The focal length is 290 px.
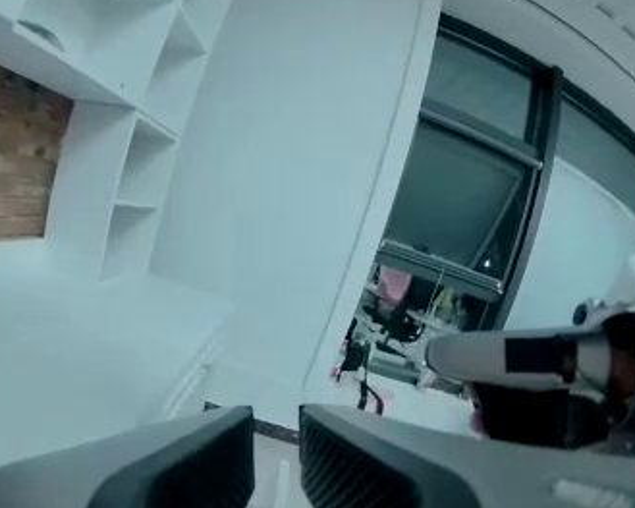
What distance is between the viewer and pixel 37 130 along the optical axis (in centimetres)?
54.5

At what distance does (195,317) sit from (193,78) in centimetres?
79.6

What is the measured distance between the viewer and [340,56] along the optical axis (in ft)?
3.80

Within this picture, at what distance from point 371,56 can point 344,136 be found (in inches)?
15.93

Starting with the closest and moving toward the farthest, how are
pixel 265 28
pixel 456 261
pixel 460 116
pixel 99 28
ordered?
pixel 99 28
pixel 265 28
pixel 460 116
pixel 456 261

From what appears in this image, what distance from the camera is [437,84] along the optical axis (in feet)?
5.23

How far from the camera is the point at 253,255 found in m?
1.22

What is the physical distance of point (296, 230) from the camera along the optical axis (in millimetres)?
1221

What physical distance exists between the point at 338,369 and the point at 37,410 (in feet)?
4.15

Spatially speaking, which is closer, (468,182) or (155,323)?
(155,323)

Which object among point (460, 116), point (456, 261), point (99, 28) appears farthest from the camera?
point (456, 261)

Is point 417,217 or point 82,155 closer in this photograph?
point 82,155

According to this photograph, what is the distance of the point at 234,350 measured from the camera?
1.26m

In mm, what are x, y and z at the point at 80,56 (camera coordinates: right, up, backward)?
(-615, 546, -533)

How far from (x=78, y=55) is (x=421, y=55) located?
4.453 ft

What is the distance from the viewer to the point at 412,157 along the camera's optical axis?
1.57m

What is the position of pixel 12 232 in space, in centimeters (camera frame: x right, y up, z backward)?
(-84.7, 6.5, -54.9)

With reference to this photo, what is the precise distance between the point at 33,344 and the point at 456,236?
1.89m

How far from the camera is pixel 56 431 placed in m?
0.23

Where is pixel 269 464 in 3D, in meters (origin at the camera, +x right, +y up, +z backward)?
(-0.191, -0.968, -1.146)

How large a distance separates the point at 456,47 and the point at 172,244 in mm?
2020

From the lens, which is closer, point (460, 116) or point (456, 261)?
point (460, 116)

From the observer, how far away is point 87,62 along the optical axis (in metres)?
0.55
